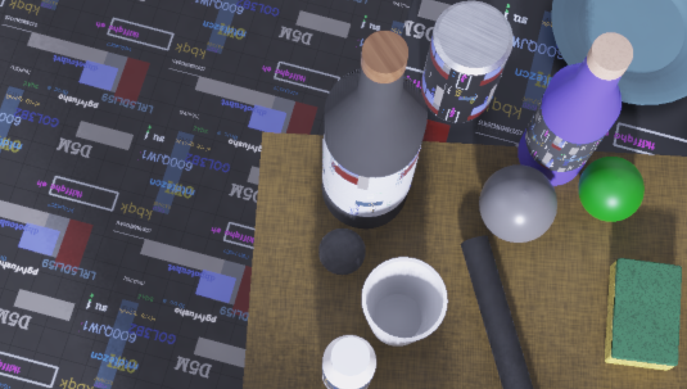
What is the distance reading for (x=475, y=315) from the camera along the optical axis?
1.023 meters

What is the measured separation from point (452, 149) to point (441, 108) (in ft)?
0.136

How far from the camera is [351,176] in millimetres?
907

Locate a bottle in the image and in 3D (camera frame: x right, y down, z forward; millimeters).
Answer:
[348,366], at (4, 132, 921)

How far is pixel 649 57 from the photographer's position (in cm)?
109.1

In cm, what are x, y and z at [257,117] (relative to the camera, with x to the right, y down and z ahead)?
(-14.7, -13.2, 204.8)

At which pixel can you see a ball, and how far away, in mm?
(518, 203), 984 mm

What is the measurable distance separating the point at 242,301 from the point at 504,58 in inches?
42.40

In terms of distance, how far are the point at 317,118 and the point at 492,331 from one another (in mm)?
1094

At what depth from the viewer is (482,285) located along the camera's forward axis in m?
1.006

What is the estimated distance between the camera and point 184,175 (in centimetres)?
201.5

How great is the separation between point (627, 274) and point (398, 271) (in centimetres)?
19.9

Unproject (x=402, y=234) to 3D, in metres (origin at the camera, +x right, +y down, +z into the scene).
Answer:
(0.052, 0.035, 1.041)

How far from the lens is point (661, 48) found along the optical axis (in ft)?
3.590

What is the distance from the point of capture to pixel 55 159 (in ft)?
6.618

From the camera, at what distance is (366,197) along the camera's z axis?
0.947 meters
